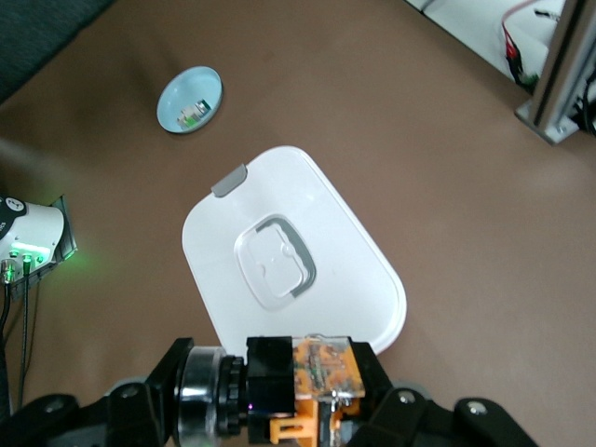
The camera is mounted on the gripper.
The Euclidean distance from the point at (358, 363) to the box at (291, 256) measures 0.343 metres.
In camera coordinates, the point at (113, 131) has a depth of 0.971 metres.
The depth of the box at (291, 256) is 0.477 metres.
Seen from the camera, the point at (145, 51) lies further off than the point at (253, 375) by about 0.915 metres.
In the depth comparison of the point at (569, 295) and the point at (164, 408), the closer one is the point at (164, 408).
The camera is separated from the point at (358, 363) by 0.136 metres.
